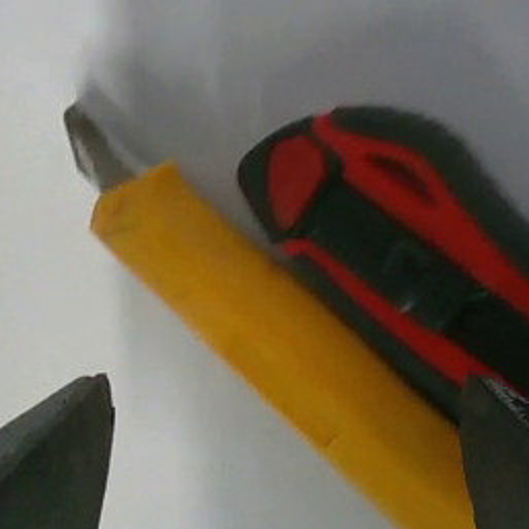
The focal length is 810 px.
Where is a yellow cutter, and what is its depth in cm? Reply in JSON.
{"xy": [276, 342], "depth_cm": 16.3}
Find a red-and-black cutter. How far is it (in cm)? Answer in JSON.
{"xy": [511, 320], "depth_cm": 14.6}
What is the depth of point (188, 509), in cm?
20.8
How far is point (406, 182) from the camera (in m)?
0.147
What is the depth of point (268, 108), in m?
0.169
